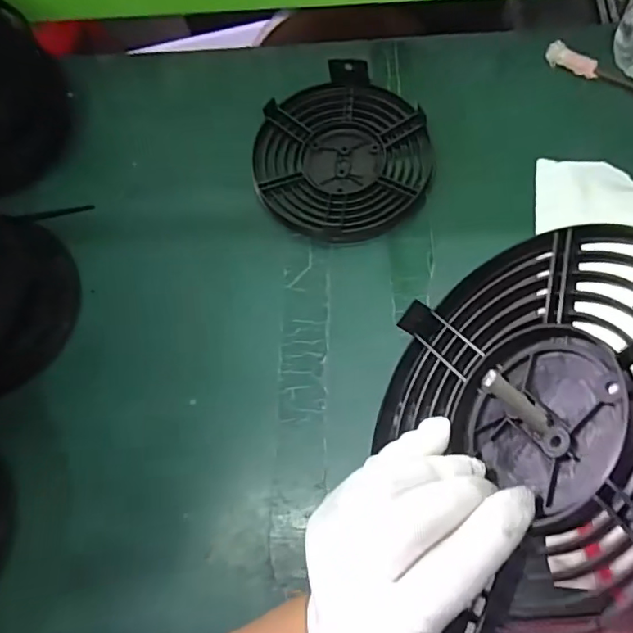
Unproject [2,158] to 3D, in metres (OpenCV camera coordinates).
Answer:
(-0.274, -0.144, 0.541)

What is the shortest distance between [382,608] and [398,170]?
44.1cm

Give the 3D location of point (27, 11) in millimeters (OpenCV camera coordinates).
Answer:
(-302, -330, 642)

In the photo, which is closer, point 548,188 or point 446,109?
point 548,188

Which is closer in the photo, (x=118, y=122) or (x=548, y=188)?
(x=548, y=188)

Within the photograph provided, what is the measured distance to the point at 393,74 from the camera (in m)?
0.601

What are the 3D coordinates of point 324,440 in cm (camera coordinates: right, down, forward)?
(1.2, 10.8, 47.7)

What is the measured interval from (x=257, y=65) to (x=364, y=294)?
317 millimetres

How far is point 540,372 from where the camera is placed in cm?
23.8

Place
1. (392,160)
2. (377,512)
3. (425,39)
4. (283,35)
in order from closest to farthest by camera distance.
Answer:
(377,512), (392,160), (425,39), (283,35)

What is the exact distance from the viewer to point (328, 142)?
1.888 ft

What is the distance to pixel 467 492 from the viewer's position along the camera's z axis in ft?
0.673

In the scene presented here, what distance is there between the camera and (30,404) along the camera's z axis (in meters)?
0.509

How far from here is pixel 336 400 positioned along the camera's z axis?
19.15 inches

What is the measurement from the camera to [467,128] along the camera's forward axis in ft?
1.830

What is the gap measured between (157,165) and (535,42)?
44.3 centimetres

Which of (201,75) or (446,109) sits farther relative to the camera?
(201,75)

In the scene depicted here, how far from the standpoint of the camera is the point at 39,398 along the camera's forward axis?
0.510 meters

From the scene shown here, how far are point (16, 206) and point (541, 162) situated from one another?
51.1 centimetres

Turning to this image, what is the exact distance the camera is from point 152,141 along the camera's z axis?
634 millimetres

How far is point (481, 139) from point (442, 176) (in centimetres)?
6.0

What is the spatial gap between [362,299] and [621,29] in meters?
0.415

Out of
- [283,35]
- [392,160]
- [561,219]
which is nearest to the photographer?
[561,219]
